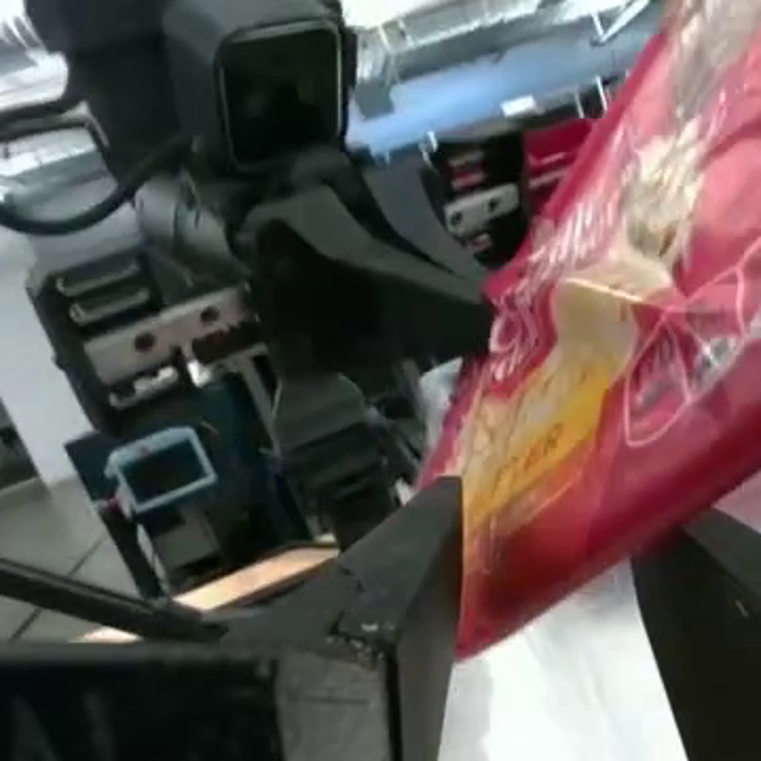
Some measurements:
Up/down to aim the gripper at the red popcorn bag at (728, 318) (camera frame): up
the red popcorn bag at (728, 318) sideways distance from gripper: right: 0.018 meters
